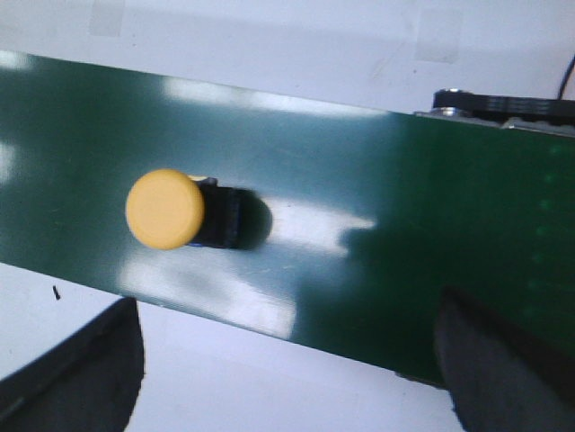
Please estimate how far the spot at pixel 490,19 lies from the spot at pixel 332,149. In centimetres, please. A rough figure will do.
It comes to 17 centimeters.

Need the farther of the spot at pixel 332,149 and the spot at pixel 283,361 from the camera.
the spot at pixel 283,361

How far into the scene is the spot at pixel 155,369, counting from the camera? In centimetres, please. A rough figure will do.
Estimated at 35 centimeters.

Quick one: depth of the spot at pixel 317,21? In centimetres, please. A rough figure will do.
The camera is 35 centimeters from the spot at pixel 317,21.

